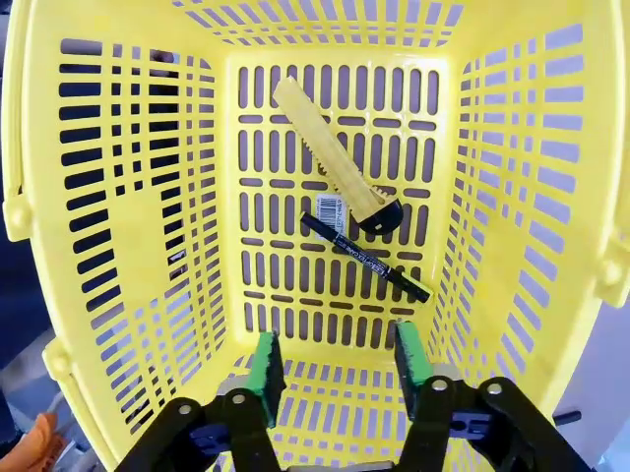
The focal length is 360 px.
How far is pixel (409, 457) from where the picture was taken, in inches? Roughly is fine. 3 inches
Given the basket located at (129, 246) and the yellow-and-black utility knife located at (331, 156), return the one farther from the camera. The yellow-and-black utility knife
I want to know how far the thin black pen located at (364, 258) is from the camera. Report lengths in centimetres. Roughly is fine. 29 centimetres
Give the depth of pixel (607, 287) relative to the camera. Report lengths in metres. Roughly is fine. 0.09 metres
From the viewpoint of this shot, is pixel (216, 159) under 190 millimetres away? No
